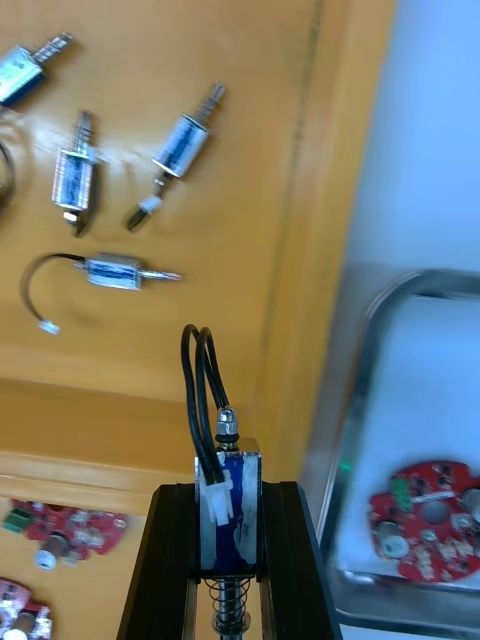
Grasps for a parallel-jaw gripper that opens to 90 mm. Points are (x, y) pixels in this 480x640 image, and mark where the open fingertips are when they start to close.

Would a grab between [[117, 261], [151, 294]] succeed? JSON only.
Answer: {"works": false, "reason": "misses"}

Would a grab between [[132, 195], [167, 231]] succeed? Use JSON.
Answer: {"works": true}

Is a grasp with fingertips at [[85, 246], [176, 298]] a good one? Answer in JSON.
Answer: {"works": true}

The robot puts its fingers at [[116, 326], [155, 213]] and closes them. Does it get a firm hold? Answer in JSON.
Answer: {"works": false, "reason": "blocked"}

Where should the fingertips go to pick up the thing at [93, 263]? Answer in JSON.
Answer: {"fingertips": [[128, 246], [131, 294]]}

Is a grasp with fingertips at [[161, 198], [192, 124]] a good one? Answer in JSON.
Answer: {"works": false, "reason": "blocked"}

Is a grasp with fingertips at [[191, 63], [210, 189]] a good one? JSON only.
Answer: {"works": false, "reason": "slips"}

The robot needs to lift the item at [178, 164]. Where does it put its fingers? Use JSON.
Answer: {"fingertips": [[149, 142], [205, 180]]}

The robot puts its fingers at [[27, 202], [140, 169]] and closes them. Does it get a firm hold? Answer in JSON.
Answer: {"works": true}

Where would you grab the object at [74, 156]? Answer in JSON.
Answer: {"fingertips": [[48, 172], [115, 184]]}

